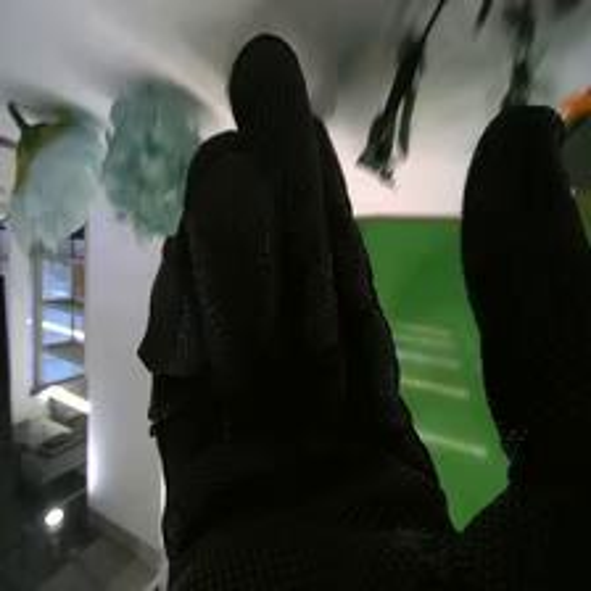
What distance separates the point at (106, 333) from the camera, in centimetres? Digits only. 307.8
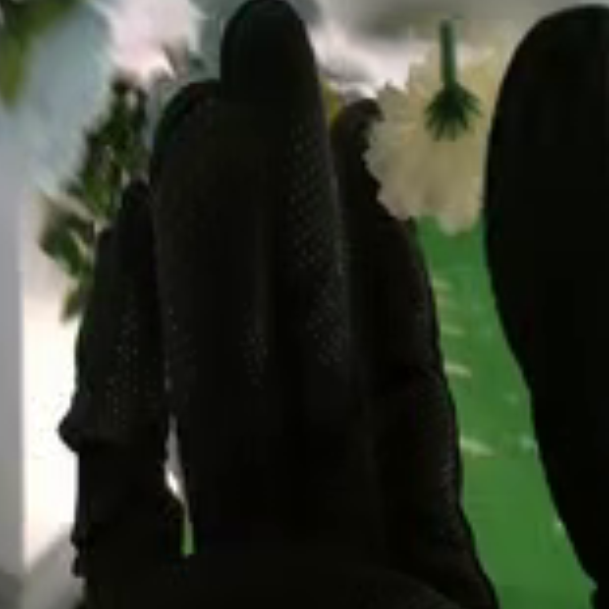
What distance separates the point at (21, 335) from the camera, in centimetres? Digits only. 263.8
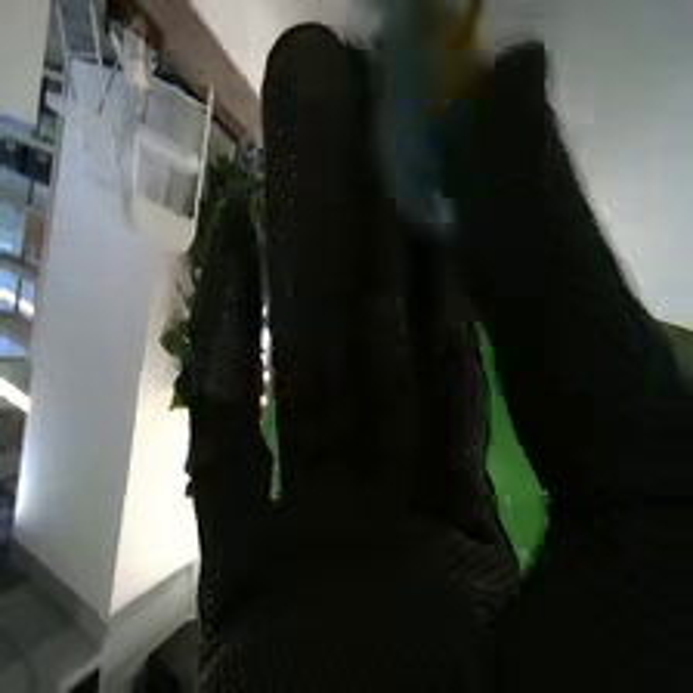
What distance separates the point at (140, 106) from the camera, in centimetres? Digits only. 237.5
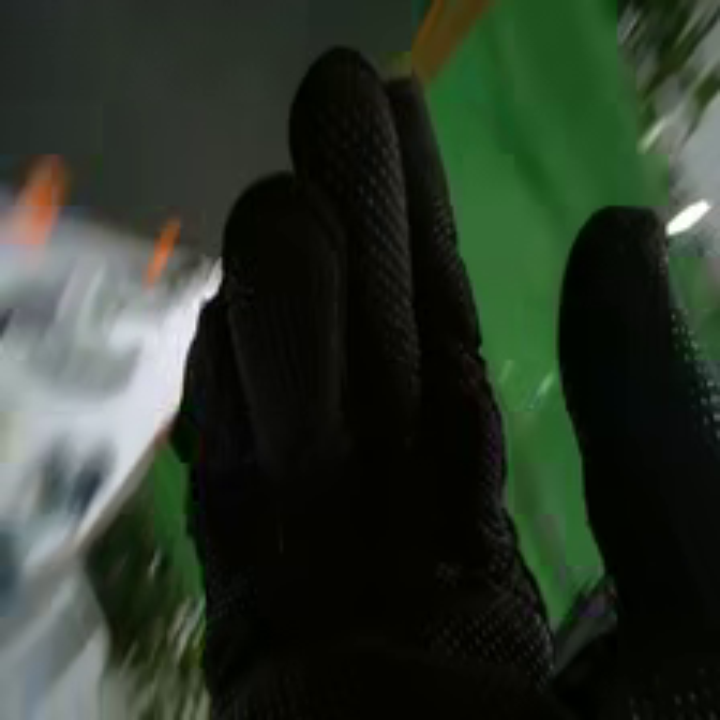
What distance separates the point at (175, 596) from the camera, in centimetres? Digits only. 264.2
